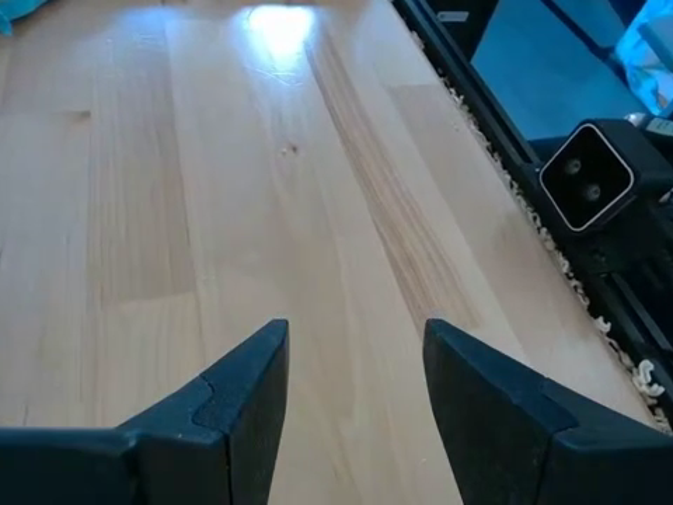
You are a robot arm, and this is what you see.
Q: What's the z-distance of pixel (18, 289) from the camera (centimeters)? Leave out the unit.
A: 18.6
Q: What is the Euclidean distance between pixel (39, 364) and pixel (288, 481) (centimeters)? Leave out the unit.
A: 10.7
Q: Of pixel (288, 481) and pixel (286, 191), which is a longer way from the camera?
A: pixel (286, 191)
Q: Who's closer to the camera, pixel (39, 364) or pixel (232, 205)?
A: pixel (39, 364)
